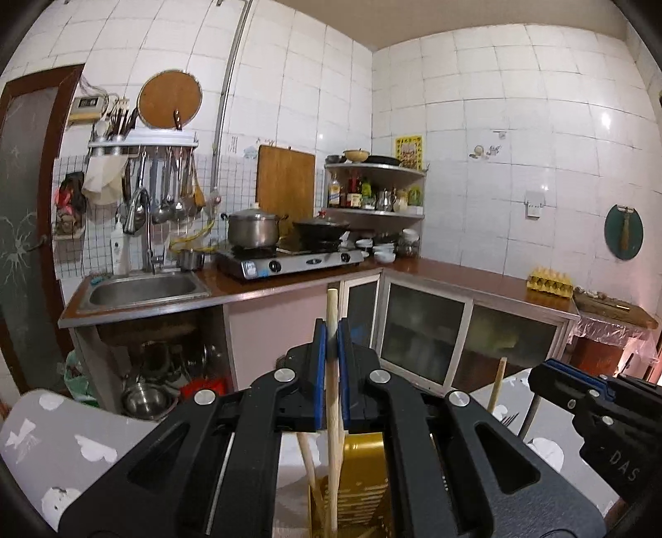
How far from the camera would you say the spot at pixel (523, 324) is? About 91.4 centimetres
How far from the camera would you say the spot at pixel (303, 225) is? About 132.0 centimetres
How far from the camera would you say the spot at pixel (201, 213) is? About 120.4 centimetres
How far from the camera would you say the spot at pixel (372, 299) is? About 144.0 centimetres
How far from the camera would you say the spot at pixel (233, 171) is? About 130.4 centimetres
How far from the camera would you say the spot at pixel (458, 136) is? About 150.1 centimetres
